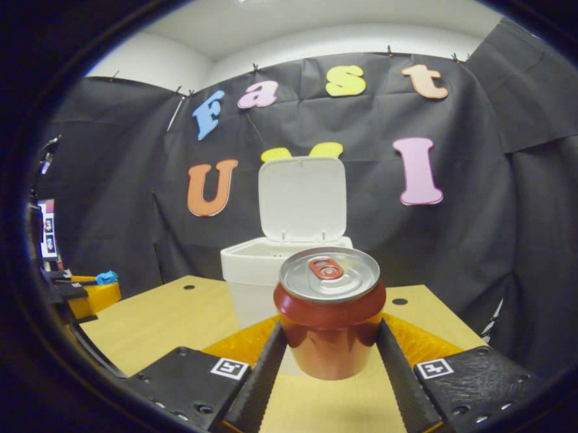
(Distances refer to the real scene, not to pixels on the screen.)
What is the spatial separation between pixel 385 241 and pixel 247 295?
0.586m

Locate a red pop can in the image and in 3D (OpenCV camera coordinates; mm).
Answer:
[330, 319], at (18, 56, 86)

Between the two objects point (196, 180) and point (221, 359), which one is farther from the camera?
point (196, 180)

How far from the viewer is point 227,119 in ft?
3.141

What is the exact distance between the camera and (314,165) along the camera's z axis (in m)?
0.426

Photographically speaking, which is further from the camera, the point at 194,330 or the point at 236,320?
the point at 236,320

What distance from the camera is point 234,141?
3.077 ft

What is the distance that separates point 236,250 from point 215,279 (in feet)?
2.384

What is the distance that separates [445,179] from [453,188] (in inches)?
2.10

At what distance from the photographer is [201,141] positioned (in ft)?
3.287

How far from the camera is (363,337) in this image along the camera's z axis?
0.302 ft

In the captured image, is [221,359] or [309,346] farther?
[309,346]

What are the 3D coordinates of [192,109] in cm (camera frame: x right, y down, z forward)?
(-66.5, -76.8, 104.6)

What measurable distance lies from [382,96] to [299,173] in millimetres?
672

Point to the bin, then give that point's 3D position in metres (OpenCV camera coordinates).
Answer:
[248,277], at (-0.060, 0.094, 0.275)

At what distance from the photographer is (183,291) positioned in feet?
2.466

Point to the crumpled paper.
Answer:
[106,277]

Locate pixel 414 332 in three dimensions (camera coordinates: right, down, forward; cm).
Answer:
(7.1, 8.0, 8.8)

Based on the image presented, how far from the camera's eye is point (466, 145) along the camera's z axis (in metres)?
0.544

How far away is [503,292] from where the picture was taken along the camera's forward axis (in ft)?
1.470
